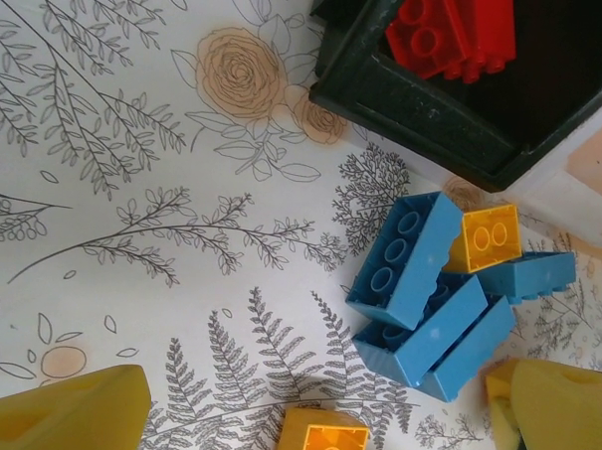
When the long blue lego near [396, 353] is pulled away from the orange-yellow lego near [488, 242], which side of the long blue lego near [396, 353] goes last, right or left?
right
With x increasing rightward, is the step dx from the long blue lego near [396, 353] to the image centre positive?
no
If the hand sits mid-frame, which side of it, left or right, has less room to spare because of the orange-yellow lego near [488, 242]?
right
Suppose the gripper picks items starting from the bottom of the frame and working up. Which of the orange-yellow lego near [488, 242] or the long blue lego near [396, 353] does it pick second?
the orange-yellow lego
